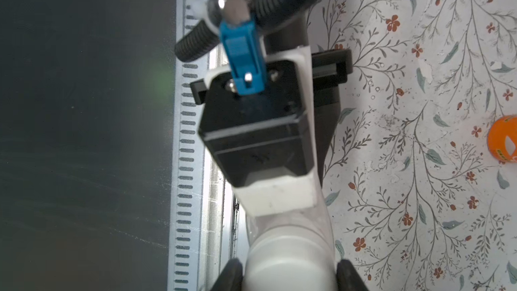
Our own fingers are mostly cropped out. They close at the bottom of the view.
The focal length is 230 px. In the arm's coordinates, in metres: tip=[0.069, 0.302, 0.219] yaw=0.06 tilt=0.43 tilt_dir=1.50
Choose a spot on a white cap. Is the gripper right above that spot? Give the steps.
White cap: pixel (289, 290)
Spot straight below the gripper: (291, 274)
Error right in the picture ≈ -0.002 m
Error up in the picture ≈ 0.000 m
Picture right, in the arm's axes = (cos(yaw), sin(yaw)) = (cos(0.06), sin(0.06)) = (0.998, 0.060)
Picture up, in the arm's axes = (-sin(yaw), cos(yaw)) = (-0.060, 0.998)
Move = error right * picture right + error up * picture up = -0.002 * (0.998, 0.060) + 0.000 * (-0.060, 0.998) = (-0.002, 0.000) m
Target = tip + move = (0.069, 0.302) + (-0.002, 0.000) = (0.067, 0.302) m
Distance to move = sqrt((-0.002)^2 + 0.000^2) = 0.002 m
Lined up (within 0.02 m)? 0.002 < 0.02, so yes
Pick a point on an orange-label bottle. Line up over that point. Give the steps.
Orange-label bottle: pixel (512, 143)
Spot straight below the gripper: (291, 274)
Error right in the picture ≈ 0.282 m
Error up in the picture ≈ 0.050 m
Picture right, in the arm's axes = (cos(yaw), sin(yaw)) = (cos(0.06), sin(0.06)) = (0.998, 0.060)
Picture up, in the arm's axes = (-sin(yaw), cos(yaw)) = (-0.060, 0.998)
Move = error right * picture right + error up * picture up = 0.282 * (0.998, 0.060) + 0.050 * (-0.060, 0.998) = (0.278, 0.067) m
Target = tip + move = (0.069, 0.302) + (0.278, 0.067) = (0.347, 0.369) m
Distance to move = sqrt(0.278^2 + 0.067^2) = 0.286 m
Lined up to begin with (within 0.02 m)? 0.286 >= 0.02, so no
